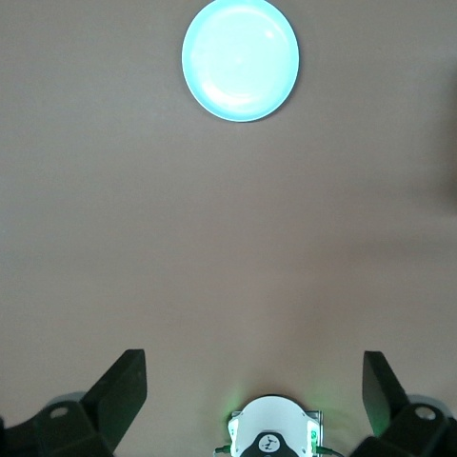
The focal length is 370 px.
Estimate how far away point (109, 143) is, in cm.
63.8
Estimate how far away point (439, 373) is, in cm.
72.5
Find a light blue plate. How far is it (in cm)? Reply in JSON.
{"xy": [239, 54], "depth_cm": 58.5}
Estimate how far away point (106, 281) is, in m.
0.707
